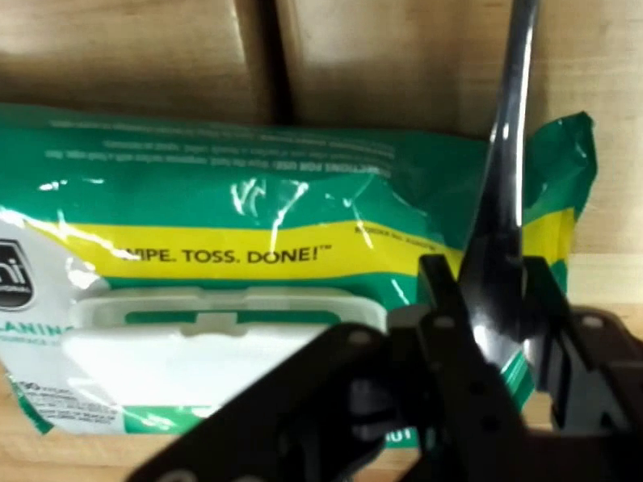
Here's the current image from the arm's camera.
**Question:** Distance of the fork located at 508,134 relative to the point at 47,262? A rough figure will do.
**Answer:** Just about 15 cm.

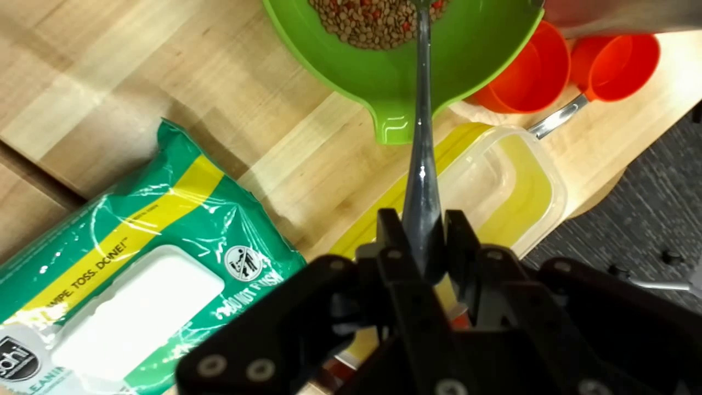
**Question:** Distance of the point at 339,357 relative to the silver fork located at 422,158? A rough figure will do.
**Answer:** Just about 23 cm.

